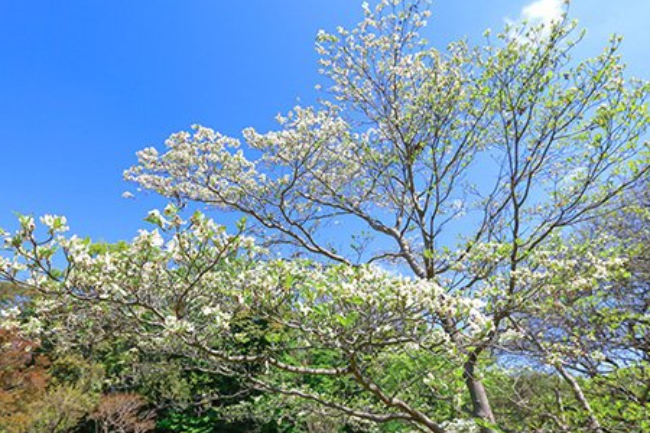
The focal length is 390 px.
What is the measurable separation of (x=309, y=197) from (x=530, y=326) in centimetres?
511

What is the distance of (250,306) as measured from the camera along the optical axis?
14.7 ft

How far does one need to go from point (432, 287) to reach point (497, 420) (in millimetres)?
6159

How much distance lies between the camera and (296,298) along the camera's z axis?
179 inches

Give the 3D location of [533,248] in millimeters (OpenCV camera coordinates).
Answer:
(3449, 546, 6465)

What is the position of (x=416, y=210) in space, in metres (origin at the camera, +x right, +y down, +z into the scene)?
(1.89, -0.13, 8.07)

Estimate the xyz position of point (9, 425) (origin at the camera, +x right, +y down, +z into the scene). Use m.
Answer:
(-11.81, 7.81, 13.97)

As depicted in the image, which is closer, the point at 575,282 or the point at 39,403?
the point at 575,282

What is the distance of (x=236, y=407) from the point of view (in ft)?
23.8

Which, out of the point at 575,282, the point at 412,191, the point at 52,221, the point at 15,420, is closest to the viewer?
the point at 52,221

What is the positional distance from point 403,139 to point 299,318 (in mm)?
4497

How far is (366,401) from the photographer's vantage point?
21.9ft

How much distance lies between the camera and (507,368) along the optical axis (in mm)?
7010

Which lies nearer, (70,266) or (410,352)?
(70,266)

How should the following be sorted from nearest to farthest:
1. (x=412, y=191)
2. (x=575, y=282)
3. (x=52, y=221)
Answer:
1. (x=52, y=221)
2. (x=575, y=282)
3. (x=412, y=191)

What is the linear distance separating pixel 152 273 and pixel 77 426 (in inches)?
996

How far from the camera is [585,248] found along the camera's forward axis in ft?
20.4

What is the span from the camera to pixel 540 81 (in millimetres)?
6247

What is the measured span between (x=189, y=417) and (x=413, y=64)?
25.7 metres

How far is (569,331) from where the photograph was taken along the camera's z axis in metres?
7.10

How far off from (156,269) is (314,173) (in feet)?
15.0

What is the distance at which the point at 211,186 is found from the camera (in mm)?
7988
